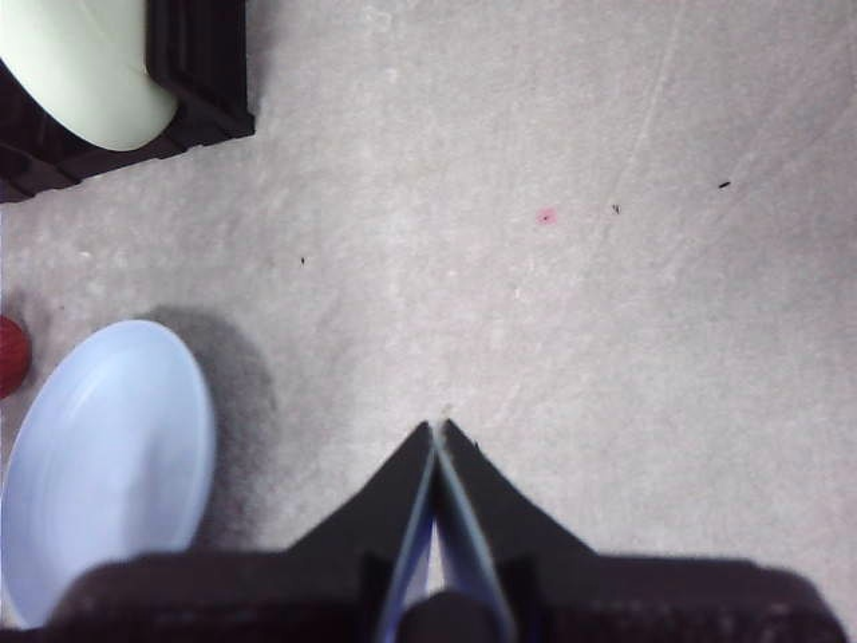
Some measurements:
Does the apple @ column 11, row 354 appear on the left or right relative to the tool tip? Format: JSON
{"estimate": "left"}

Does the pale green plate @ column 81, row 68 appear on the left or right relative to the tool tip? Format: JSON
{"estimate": "left"}

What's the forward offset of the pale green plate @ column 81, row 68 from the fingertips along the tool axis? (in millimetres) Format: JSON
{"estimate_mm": 217}

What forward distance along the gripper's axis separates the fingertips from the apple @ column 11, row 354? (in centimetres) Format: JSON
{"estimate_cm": 29.1}

